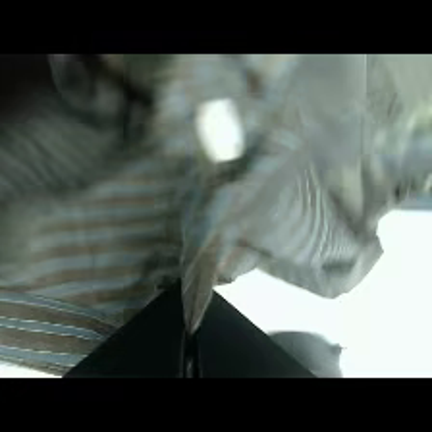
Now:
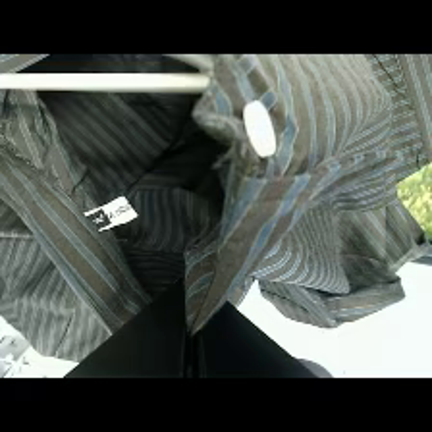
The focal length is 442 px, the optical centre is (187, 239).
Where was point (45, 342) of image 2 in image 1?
[21, 355]
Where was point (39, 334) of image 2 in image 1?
[13, 348]
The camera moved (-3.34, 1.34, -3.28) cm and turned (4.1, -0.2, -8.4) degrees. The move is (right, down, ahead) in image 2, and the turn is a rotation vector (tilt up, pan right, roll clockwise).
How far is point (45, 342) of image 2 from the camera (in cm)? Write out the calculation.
Same point in image 1: (21, 355)
Lens distortion: small
Corrected for the turn = (21, 355) rotated by (-4.1, 0.2, 8.4) degrees = (2, 363)
Parallax in x = 2 − 45 = -43 px
Pixels from centre = 2 − 187 = -185 px
Depth = (focal length × move right − pixels from centre × move ahead) ÷ parallax = (442 × (-3.34) − (-185) × (-3.28)) ÷ (-43) = (-1476.28 − 606.8) ÷ (-43) = -2083.08 ÷ (-43) = 48.4 cm
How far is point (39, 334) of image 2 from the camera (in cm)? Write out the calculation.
Same point in image 1: (13, 348)
Lens distortion: small
Corrected for the turn = (13, 348) rotated by (-4.1, 0.2, 8.4) degrees = (-5, 355)
Parallax in x = -5 − 39 = -44 px
Pixels from centre = -5 − 187 = -192 px
Depth = (focal length × move right − pixels from centre × move ahead) ÷ parallax = (442 × (-3.34) − (-192) × (-3.28)) ÷ (-44) = (-1476.28 − 629.76) ÷ (-44) = -2106.04 ÷ (-44) = 47.9 cm
